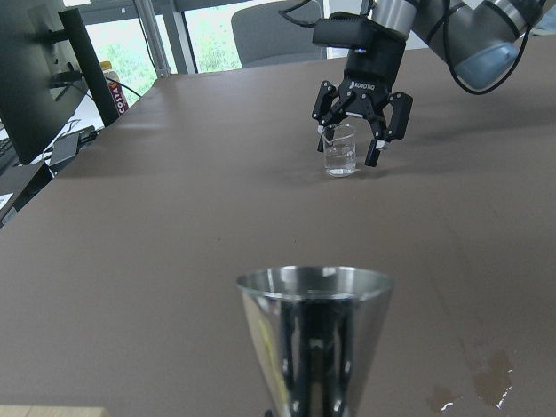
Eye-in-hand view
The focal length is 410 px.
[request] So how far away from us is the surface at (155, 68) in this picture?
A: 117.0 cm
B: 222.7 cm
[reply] A
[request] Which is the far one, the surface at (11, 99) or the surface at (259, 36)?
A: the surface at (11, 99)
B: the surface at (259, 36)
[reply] B
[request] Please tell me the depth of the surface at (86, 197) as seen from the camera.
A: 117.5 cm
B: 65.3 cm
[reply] B
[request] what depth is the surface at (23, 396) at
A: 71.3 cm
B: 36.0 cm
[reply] B
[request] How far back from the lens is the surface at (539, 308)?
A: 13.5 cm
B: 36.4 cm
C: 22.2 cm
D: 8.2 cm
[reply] B
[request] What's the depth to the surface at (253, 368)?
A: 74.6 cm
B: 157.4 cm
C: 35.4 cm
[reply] C
